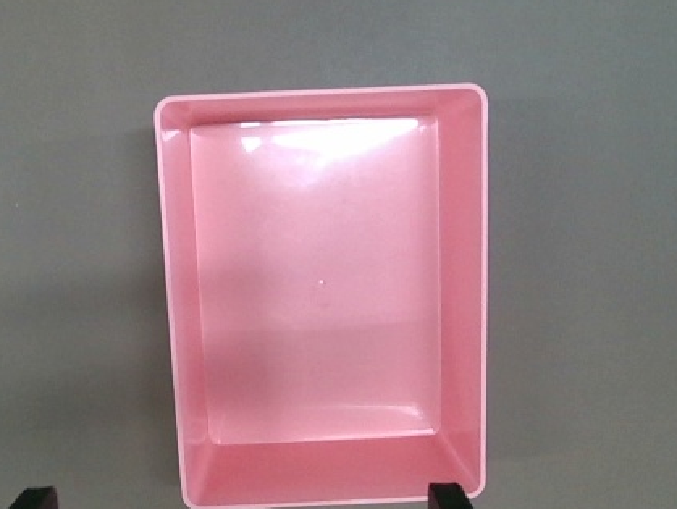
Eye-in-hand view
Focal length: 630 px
Q1. How far off is point [643, 13] from whoever took this picture (millimetres)? Say it as you would aloud.
A1. five hundred sixty-four millimetres

Q2. Can you tell how far point [422, 294] is from the camera (millimetres)? Say it as you would aloud.
A2. five hundred seventy-eight millimetres

Q3. How much distance separates the camera from point [664, 262] (millimetres)? Say it as you would aloud.
A3. five hundred ninety-six millimetres

Q4. What distance separates point [664, 262] from point [42, 390] (millimetres)? Say it as you would aloud.
A4. five hundred eighty-seven millimetres

Q5. depth from camera for point [155, 414]
Answer in millimetres. Say it as you would aloud.
A5. five hundred seventy-one millimetres

Q6. Is the camera more than 400 millimetres away from point [126, 315]? (yes/no)
A6. yes

